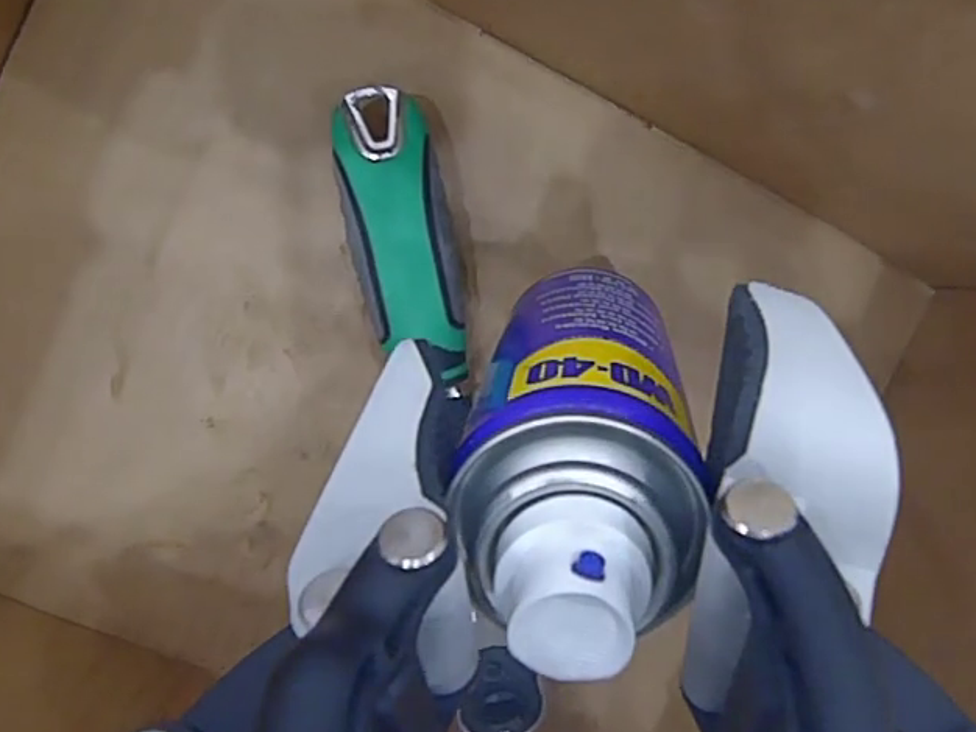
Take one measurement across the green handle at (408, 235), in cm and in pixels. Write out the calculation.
True size ~ 2.9 cm
Endpoints: (350, 248), (452, 226)
Size in the image = sqrt((452 - 350)**2 + (248 - 226)**2) = 104 px
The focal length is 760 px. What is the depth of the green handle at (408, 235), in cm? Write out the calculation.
Depth = focal length * true size / size in the image = 760 * 2.9 / 104 = 21.2 cm
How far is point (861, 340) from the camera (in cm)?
26.4
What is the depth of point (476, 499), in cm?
9.5
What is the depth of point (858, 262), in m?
0.259
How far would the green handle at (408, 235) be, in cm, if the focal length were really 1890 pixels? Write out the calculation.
Depth = focal length * true size / size in the image = 1890 * 2.9 / 104 = 52.7 cm
